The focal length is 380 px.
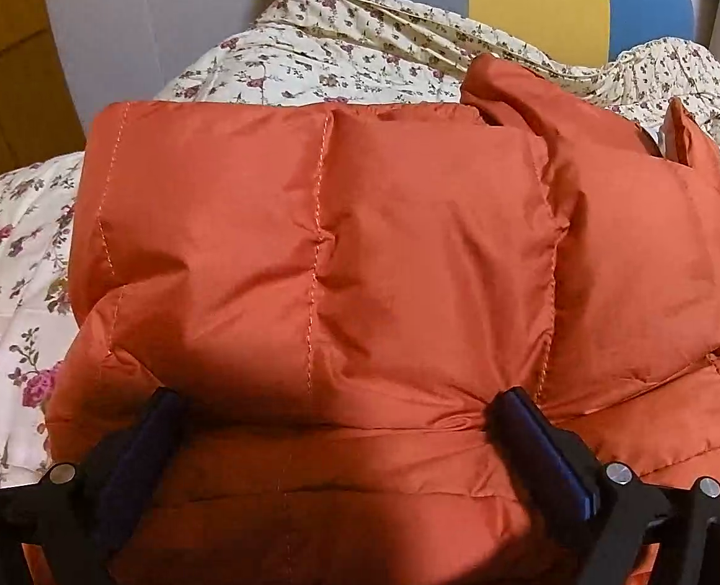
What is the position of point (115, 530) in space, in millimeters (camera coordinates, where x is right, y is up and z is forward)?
(-46, -46, 51)

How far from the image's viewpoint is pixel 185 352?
9.4 centimetres

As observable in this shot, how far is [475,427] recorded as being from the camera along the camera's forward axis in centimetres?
10.1

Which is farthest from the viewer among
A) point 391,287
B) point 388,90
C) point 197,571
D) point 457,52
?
point 457,52

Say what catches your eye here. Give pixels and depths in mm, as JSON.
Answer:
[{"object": "orange puffer jacket", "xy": [404, 246], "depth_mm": 106}]

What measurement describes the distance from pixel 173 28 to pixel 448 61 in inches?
35.79

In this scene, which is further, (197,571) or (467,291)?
(467,291)

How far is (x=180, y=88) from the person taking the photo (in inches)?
18.90

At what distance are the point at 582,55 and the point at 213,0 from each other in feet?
3.46

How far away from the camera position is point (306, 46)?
546 millimetres

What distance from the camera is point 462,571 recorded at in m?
0.07

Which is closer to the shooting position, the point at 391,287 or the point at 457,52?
the point at 391,287

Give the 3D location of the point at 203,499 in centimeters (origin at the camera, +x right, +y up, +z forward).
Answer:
(-3.7, -5.0, 7.6)

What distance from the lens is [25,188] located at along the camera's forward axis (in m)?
0.21

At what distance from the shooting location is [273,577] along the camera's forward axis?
0.06m

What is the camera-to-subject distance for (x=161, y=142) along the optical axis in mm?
104

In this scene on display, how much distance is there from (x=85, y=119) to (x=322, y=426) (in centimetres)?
168.4

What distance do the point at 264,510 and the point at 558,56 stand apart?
96.4cm
